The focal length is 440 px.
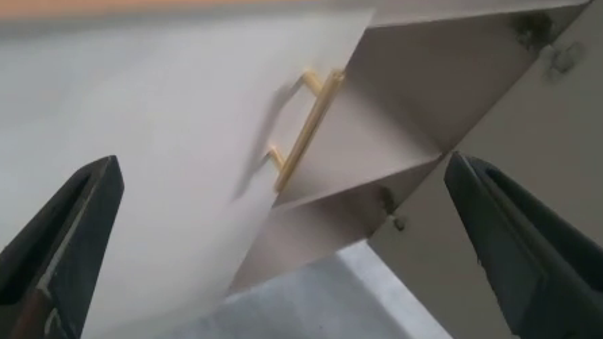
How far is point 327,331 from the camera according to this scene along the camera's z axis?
91.3 centimetres

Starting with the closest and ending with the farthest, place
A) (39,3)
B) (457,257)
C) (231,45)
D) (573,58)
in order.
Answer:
(39,3) < (231,45) < (573,58) < (457,257)

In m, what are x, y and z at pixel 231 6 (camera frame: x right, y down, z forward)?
(-0.032, -0.074, 0.202)

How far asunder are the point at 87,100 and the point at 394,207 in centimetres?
73.7

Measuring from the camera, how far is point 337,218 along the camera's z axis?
0.940m

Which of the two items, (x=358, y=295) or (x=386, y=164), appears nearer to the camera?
(x=386, y=164)

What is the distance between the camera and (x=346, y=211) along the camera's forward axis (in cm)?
95.9

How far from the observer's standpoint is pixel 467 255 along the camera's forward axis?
78.7 cm

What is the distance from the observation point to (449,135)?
2.451 ft

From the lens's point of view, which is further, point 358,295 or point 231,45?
point 358,295

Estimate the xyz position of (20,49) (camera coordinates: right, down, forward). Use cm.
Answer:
(-10.5, -4.5, 15.7)

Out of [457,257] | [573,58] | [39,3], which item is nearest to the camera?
[39,3]

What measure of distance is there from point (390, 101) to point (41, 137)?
0.665 m

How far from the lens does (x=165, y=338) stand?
2.546 ft

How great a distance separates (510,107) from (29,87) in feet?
2.074

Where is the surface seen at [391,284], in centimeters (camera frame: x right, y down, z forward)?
(20.3, 26.5, 104.1)

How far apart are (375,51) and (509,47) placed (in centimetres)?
24.6

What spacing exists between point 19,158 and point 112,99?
2.08 inches

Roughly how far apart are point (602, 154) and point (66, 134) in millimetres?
623

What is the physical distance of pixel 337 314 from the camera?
943 millimetres

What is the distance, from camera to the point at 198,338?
799 millimetres

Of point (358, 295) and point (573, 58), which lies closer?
point (573, 58)

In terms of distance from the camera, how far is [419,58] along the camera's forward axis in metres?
0.759
